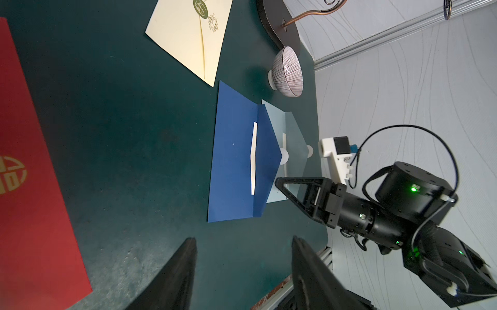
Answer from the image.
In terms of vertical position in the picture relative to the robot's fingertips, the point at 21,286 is further down.
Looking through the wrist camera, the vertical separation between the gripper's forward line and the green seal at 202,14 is 14.6 cm up.
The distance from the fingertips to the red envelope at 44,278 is 16.8 cm.
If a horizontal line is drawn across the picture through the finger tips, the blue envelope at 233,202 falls above it.
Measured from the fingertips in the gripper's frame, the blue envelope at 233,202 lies 2.0 cm left, 12.2 cm down and 16.5 cm forward.
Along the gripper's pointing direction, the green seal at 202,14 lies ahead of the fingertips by 29.4 cm.
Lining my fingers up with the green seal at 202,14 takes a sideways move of 7.2 cm left.
